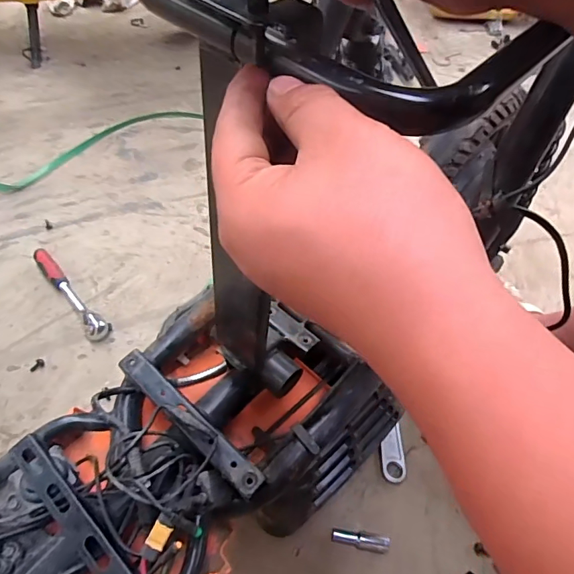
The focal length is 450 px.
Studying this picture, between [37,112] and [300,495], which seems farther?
[37,112]

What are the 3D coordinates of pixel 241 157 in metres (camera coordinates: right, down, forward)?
(-0.017, -0.048, 0.168)

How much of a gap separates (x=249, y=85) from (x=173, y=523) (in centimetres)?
34.9

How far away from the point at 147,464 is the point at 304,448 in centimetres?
14.7

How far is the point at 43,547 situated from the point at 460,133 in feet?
1.954

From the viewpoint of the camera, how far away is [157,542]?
37.7cm

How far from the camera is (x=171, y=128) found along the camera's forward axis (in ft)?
3.857

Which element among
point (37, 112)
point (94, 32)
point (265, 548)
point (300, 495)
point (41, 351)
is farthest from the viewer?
point (94, 32)

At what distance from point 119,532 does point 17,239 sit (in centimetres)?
72.9

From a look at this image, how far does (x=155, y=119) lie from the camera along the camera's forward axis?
1.186 m

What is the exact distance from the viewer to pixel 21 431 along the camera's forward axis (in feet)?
2.261

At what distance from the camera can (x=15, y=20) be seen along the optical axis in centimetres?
143.5

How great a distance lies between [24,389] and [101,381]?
4.65 inches

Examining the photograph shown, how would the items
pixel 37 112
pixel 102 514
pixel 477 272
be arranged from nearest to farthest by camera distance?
pixel 477 272 → pixel 102 514 → pixel 37 112

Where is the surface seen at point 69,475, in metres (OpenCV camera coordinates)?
(-0.204, 0.177, 0.424)

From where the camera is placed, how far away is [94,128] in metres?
1.161

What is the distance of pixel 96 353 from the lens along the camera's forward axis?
30.91 inches

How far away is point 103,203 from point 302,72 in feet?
2.966

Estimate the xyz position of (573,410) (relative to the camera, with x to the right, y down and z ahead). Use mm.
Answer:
(72, 31, 114)

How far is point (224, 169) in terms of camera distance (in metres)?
0.165

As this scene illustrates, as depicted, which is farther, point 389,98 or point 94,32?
point 94,32

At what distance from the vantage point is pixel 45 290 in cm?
85.8

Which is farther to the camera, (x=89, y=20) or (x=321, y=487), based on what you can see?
(x=89, y=20)
